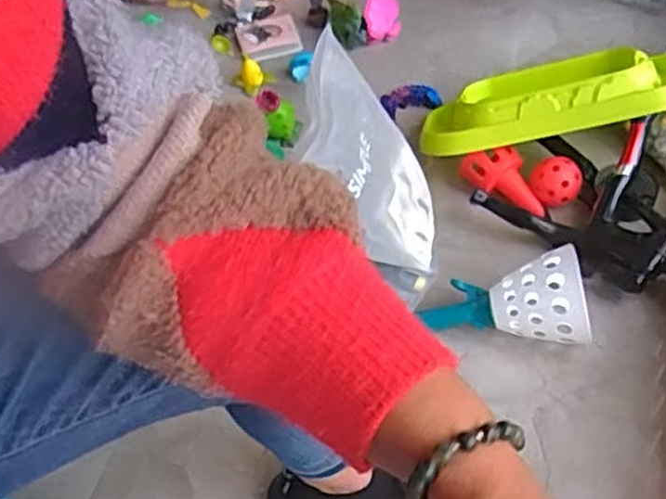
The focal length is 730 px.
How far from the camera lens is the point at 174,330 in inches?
13.10

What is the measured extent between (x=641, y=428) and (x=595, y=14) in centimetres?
89.2

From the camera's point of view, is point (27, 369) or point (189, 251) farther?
point (27, 369)

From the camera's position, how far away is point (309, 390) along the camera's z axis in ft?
0.999

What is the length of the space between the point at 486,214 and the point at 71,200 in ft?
2.705

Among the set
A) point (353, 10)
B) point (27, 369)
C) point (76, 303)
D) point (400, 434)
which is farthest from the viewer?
point (353, 10)

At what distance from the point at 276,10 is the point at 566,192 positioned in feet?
2.500

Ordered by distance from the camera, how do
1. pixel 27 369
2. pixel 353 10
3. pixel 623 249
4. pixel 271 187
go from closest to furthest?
pixel 271 187, pixel 27 369, pixel 623 249, pixel 353 10

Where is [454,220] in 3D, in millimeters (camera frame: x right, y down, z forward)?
(179, -42, 1056)

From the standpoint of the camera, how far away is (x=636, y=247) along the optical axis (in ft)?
3.078

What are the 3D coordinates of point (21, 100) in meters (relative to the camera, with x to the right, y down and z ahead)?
(-0.115, -0.055, 0.278)

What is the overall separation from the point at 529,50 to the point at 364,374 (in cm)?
124.3

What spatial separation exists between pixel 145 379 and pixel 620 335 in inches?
26.87

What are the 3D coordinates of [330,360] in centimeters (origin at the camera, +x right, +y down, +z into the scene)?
(-0.1, 4.6, 29.7)

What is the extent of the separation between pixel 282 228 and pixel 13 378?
0.672ft

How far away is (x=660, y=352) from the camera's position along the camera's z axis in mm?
887

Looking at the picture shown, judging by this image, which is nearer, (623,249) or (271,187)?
(271,187)

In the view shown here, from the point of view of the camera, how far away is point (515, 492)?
25.3 centimetres

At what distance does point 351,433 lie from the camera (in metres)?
0.295

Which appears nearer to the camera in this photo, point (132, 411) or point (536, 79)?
point (132, 411)

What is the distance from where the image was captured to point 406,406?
279mm

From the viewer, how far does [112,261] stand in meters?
0.337

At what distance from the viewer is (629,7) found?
140.8 cm
